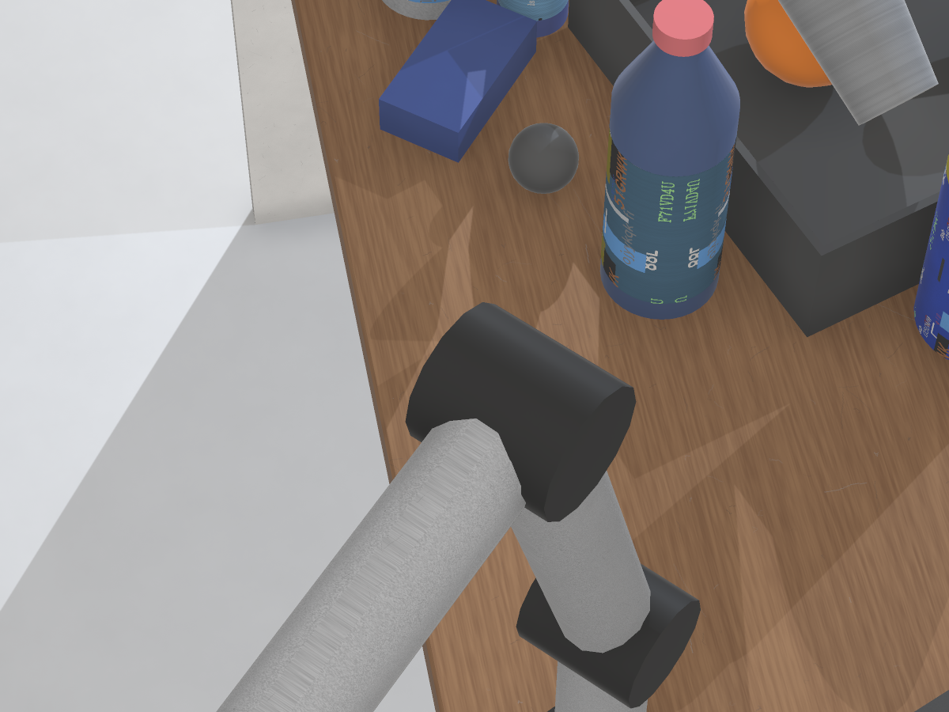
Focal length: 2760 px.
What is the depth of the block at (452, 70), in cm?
160.1
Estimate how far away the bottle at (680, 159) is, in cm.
144.7
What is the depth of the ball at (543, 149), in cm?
157.7
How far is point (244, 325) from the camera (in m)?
2.516
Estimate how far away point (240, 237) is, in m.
2.574
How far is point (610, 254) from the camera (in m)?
1.506
